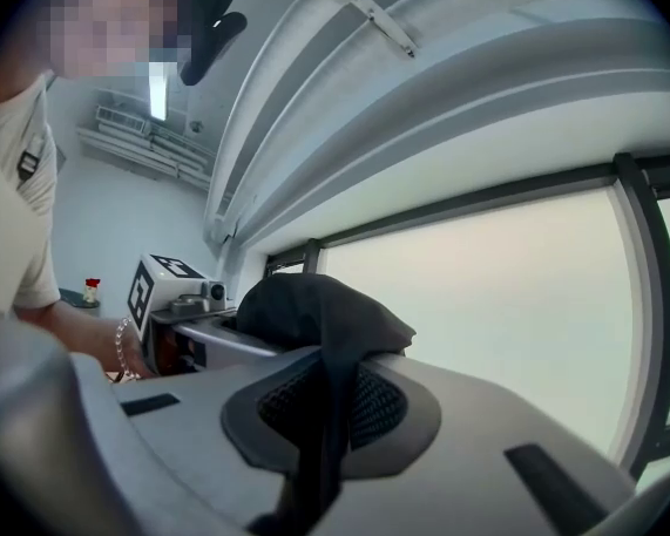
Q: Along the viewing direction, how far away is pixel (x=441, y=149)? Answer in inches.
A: 16.5 in
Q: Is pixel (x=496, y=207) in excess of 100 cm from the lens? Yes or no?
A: No
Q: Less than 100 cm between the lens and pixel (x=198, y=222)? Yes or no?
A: No
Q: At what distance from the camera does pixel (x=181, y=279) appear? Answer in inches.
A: 5.6 in
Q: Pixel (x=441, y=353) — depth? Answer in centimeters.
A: 59.6 cm
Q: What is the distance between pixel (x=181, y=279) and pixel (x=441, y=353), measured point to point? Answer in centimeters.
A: 79.7 cm
